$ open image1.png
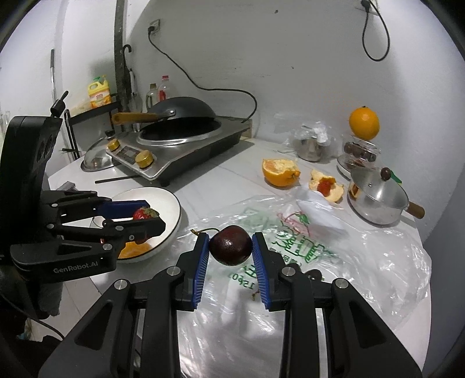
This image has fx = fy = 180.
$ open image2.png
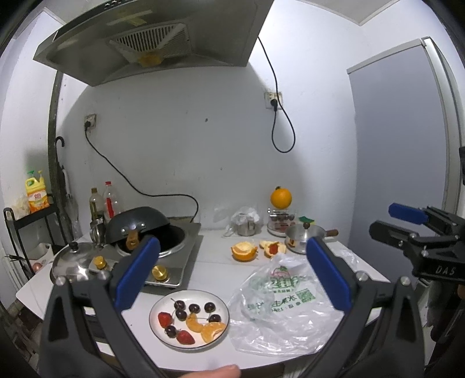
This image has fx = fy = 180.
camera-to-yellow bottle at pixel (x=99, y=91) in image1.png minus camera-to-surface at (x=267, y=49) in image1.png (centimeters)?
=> It's 26.2cm deeper.
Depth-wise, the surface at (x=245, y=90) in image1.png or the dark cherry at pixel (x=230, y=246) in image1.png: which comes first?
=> The dark cherry at pixel (x=230, y=246) in image1.png is closer to the camera.
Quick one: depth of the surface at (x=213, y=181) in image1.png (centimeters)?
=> Close to 43.7cm.
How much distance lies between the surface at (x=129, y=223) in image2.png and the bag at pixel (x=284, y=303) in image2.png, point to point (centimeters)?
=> Around 55.8cm.
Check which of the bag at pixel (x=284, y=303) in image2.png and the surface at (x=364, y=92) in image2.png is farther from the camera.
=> The surface at (x=364, y=92) in image2.png is farther.
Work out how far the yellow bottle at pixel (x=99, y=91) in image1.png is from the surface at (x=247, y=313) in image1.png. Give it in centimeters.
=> About 125.1cm.
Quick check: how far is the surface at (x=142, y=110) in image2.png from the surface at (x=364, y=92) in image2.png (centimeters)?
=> That's roughly 105.4cm.
